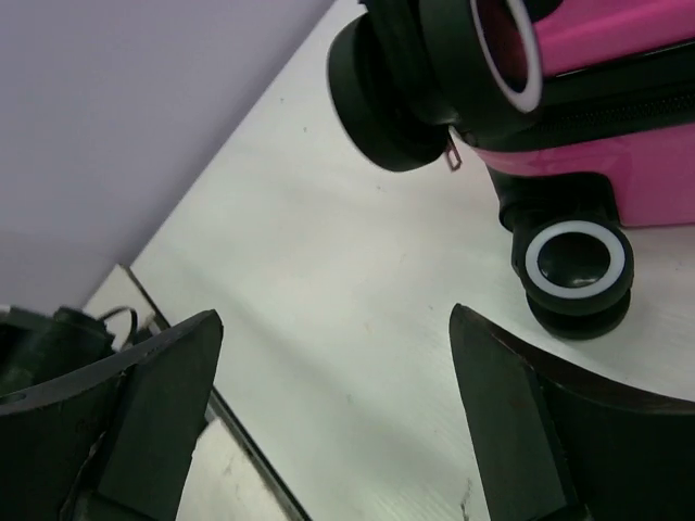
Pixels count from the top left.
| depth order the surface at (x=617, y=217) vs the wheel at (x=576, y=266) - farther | The surface at (x=617, y=217) |
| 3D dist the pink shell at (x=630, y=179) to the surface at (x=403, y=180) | 19.0 cm |
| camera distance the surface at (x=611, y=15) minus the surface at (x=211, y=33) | -47.7 cm |
